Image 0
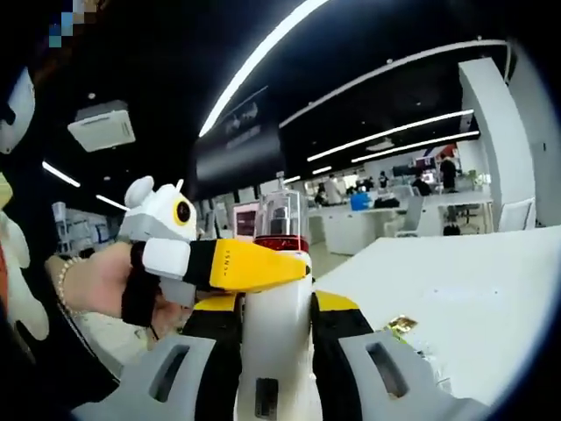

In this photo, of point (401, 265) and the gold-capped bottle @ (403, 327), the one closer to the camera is the gold-capped bottle @ (403, 327).
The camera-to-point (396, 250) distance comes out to 811 millimeters.
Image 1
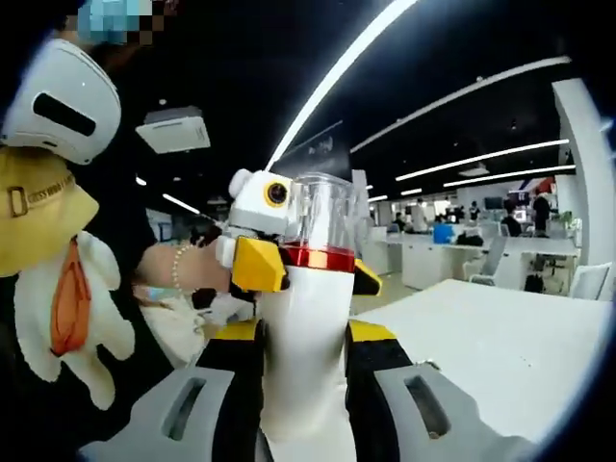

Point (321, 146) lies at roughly 781 millimeters from the camera.
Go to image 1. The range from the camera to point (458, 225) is 2417 millimeters.
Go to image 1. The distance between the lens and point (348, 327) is 99 millimeters.
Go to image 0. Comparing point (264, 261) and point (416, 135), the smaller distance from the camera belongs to point (264, 261).
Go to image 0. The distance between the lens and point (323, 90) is 2478 millimeters.
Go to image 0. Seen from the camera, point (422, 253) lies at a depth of 654 millimeters.
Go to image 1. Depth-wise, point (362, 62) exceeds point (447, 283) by 622 millimeters.
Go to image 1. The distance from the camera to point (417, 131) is 2913 millimeters.
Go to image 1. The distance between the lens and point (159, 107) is 1780 millimeters.
